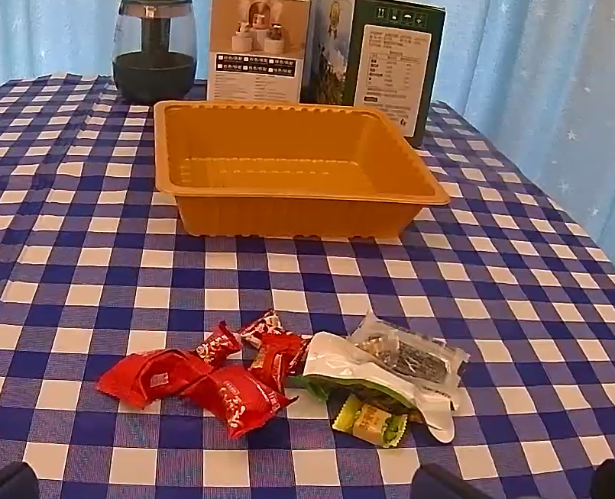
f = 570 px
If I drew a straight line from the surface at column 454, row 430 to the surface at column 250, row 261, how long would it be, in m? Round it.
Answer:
Between the surface at column 454, row 430 and the surface at column 250, row 261, the distance is 0.24 meters.
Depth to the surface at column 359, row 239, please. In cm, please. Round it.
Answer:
The surface at column 359, row 239 has a depth from the camera of 58 centimeters.
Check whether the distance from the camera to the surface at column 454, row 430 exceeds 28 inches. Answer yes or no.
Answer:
No
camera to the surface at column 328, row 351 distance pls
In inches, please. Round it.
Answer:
The surface at column 328, row 351 appears at a camera distance of 15 inches.
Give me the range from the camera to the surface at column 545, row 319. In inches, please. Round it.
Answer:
In camera coordinates, the surface at column 545, row 319 has a depth of 20 inches.
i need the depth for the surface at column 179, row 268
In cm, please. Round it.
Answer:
The depth of the surface at column 179, row 268 is 49 centimeters.
